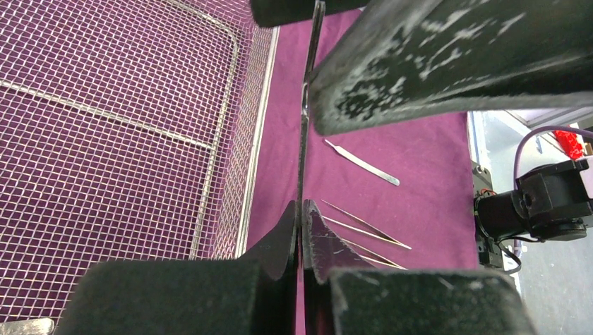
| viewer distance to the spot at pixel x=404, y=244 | 36.8 cm |
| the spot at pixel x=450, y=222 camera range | 42.6 cm |
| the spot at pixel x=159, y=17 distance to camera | 30.6 cm |
